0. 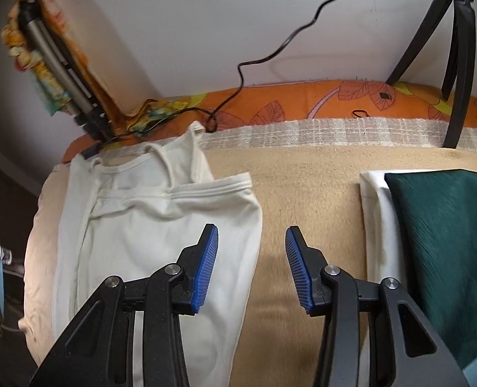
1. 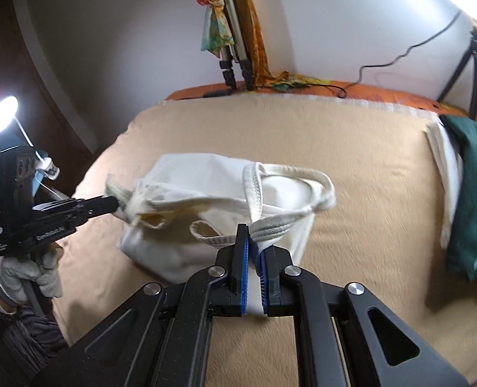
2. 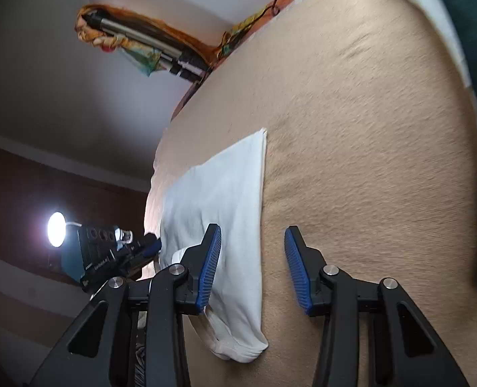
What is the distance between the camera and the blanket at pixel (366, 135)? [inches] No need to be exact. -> 4 in
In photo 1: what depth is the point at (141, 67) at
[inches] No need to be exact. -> 22 in
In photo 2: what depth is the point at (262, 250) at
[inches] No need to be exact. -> 6 in
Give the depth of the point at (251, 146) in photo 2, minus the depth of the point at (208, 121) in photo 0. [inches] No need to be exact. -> -3 in
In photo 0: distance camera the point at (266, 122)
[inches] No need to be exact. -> 8 in
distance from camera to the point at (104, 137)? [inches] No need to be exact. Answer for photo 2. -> 36 in
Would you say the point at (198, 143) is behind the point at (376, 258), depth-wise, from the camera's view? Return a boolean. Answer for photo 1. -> True
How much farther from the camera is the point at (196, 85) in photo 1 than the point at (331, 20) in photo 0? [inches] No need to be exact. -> 16 in
